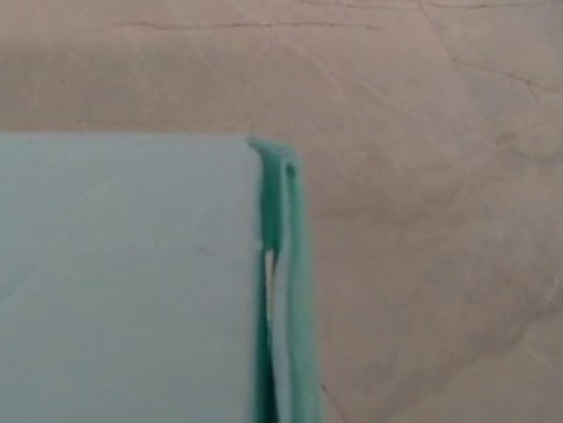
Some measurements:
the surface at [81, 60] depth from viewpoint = 7 inches
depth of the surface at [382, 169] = 6 inches
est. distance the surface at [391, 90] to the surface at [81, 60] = 3 inches
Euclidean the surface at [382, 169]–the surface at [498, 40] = 2 inches
